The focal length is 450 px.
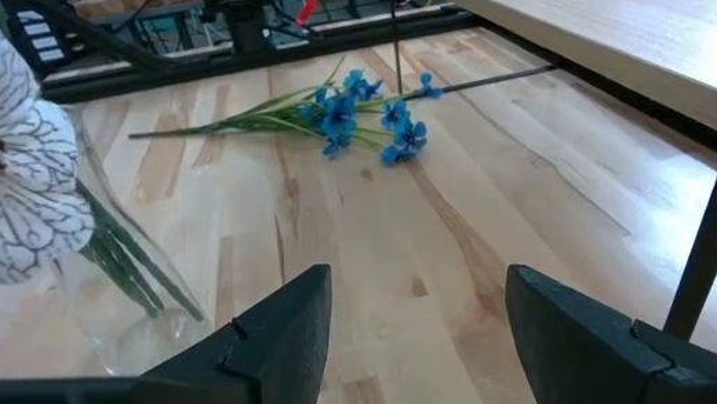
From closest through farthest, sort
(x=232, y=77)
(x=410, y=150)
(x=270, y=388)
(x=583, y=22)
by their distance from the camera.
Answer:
(x=270, y=388)
(x=583, y=22)
(x=410, y=150)
(x=232, y=77)

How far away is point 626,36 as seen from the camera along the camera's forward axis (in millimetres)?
180

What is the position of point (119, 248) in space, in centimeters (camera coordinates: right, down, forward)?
(-11.7, 2.3, 22.6)

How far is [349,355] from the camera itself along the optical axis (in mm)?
246

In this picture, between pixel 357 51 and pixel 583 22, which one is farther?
pixel 357 51

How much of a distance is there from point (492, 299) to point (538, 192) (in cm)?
11.7

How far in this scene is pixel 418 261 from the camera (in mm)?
297

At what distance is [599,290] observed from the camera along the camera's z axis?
255mm

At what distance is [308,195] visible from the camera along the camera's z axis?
382mm

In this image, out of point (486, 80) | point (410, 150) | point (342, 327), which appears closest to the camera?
point (342, 327)

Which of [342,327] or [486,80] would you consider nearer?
[342,327]

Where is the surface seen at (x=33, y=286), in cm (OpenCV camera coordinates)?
(-23.3, 6.1, 33.5)

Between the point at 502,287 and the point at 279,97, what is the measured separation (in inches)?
15.71

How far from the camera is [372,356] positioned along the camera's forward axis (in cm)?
24.3

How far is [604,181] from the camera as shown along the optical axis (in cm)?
33.7

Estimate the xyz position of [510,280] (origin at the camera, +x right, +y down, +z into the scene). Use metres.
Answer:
(0.036, 0.019, 0.104)

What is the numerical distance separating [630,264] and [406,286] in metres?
0.140

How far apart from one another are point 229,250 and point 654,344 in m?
0.305

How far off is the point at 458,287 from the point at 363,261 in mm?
67

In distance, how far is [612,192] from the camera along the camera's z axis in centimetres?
32.4

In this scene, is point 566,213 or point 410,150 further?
point 410,150

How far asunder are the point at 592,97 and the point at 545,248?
247 millimetres

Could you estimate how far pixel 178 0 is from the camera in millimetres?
1439
